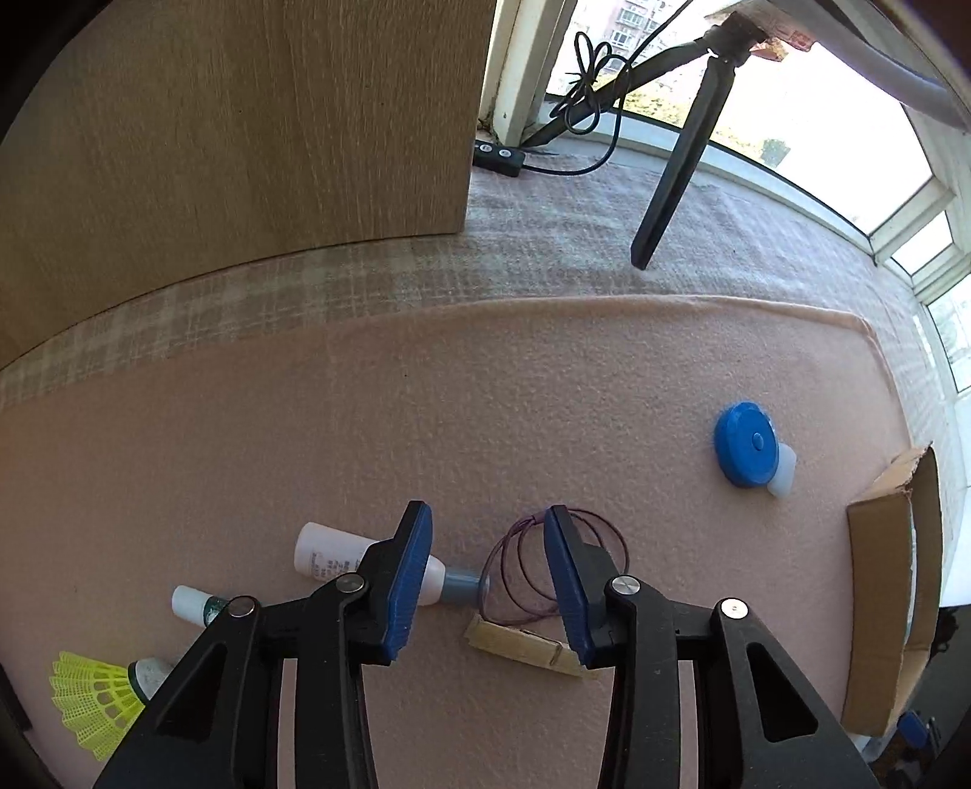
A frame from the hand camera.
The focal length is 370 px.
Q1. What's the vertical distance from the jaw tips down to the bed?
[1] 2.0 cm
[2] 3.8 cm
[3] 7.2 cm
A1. 1

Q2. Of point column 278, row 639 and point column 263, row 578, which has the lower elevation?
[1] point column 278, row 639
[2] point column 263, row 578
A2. 2

